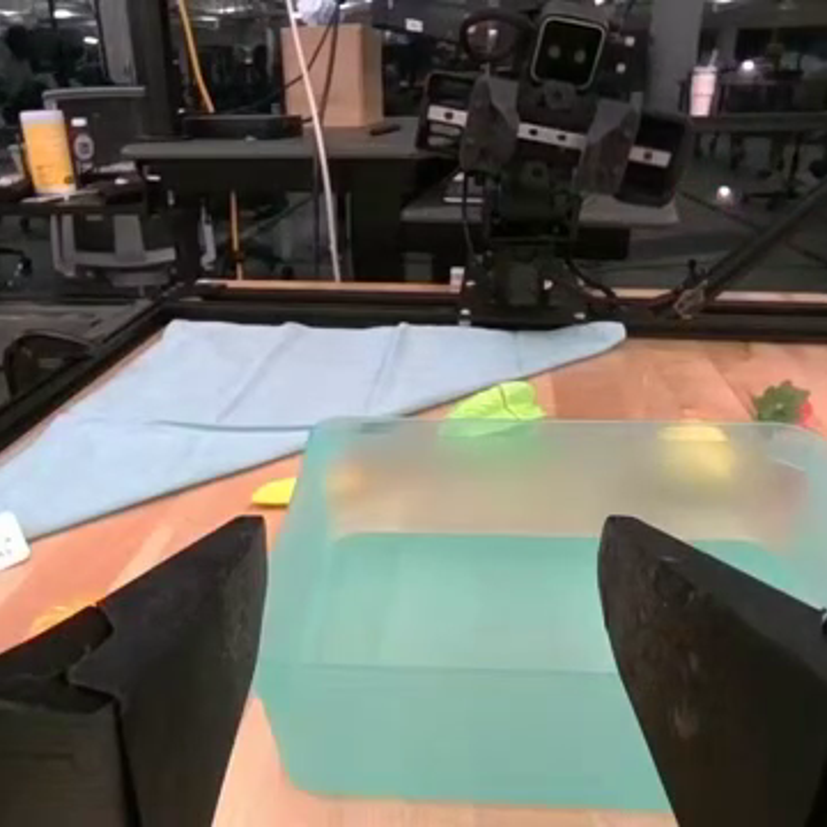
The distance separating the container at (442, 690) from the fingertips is 0.135 metres.
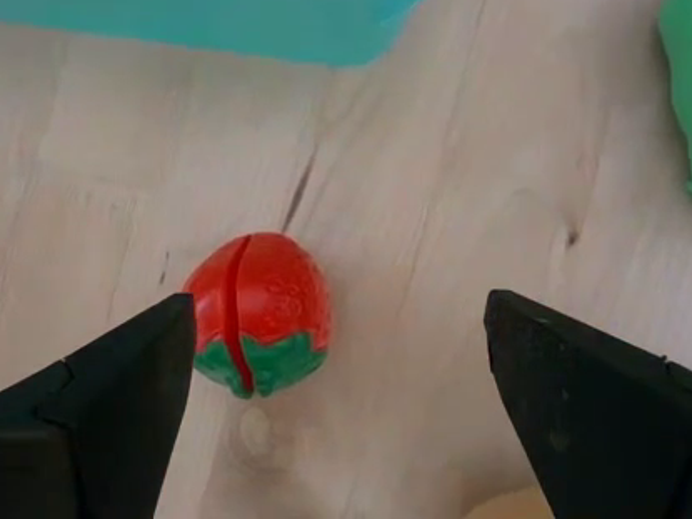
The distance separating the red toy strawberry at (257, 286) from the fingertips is 0.030 metres.
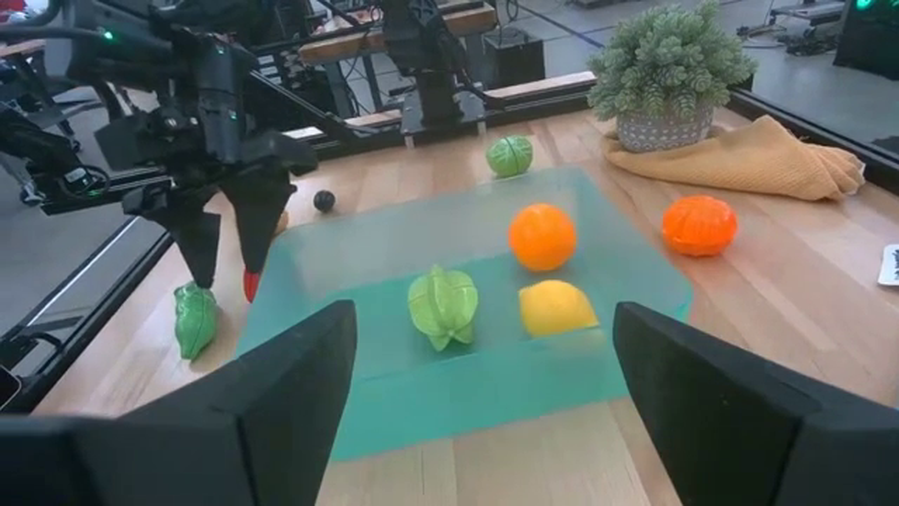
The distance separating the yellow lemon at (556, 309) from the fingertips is 0.191 metres.
